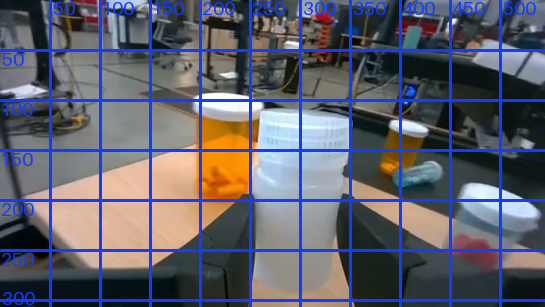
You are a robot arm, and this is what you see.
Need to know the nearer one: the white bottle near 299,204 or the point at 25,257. The white bottle near 299,204.
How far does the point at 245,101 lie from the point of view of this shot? Roughly 0.199 meters.
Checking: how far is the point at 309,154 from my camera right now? Roughly 0.092 meters.
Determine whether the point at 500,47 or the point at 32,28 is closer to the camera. The point at 500,47.
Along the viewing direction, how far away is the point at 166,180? Roughly 0.218 meters.
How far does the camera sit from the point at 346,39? Roughly 6.281 meters.
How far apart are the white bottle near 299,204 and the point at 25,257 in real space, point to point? Roughly 0.202 meters.
